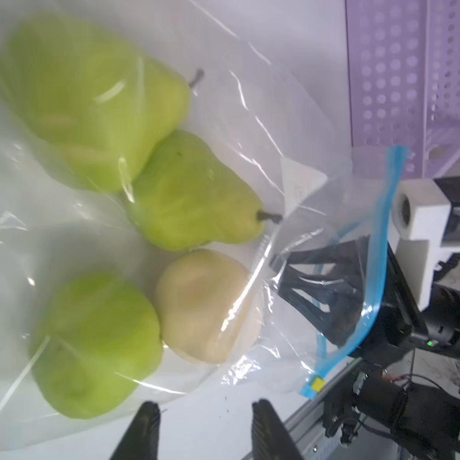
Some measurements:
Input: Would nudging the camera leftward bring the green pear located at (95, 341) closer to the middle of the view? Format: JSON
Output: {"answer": "yes"}
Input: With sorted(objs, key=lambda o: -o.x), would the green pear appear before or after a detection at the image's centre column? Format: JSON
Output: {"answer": "after"}
